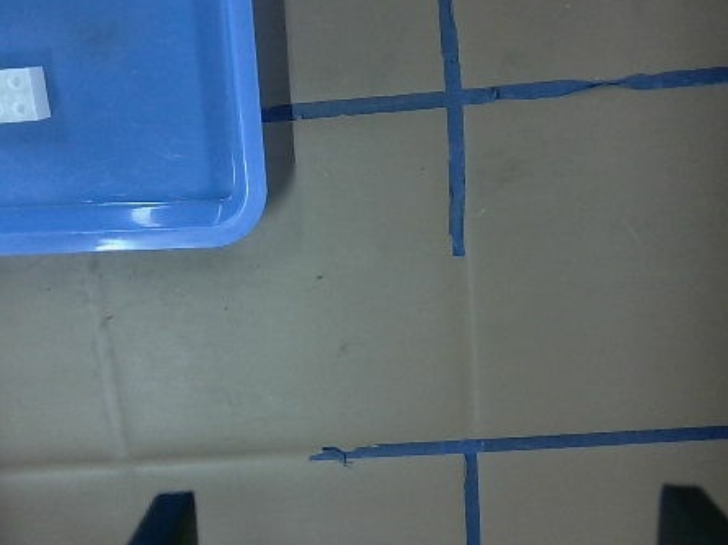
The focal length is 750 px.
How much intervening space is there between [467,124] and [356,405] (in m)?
0.21

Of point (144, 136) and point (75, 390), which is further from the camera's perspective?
point (75, 390)

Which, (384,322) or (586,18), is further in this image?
(384,322)

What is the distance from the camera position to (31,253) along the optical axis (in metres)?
0.48

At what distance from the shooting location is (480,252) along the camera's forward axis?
1.601ft

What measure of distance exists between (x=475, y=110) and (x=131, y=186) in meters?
0.23

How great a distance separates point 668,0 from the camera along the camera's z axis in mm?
434

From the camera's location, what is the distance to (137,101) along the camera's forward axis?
47.0 centimetres

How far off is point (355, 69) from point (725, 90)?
0.23 meters

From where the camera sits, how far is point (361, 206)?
1.583 feet

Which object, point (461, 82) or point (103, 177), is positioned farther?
point (103, 177)

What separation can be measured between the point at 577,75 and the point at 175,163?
257mm

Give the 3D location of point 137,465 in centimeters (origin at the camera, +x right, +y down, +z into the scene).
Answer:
(-16.1, 13.8, 55.1)

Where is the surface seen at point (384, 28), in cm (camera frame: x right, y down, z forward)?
(1.2, -14.7, 44.8)

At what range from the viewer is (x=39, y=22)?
0.46 metres

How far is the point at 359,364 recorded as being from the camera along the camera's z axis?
1.696 ft

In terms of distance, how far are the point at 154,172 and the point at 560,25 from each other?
269mm

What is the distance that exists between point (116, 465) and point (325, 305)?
0.20 meters

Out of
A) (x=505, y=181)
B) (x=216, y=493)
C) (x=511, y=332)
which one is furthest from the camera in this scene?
(x=216, y=493)

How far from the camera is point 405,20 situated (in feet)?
1.46

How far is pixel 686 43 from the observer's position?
1.448 ft

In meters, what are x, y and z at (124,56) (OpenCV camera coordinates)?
(-0.148, -0.134, 0.461)

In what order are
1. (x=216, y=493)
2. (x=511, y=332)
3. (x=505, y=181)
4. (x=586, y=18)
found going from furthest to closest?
(x=216, y=493), (x=511, y=332), (x=505, y=181), (x=586, y=18)
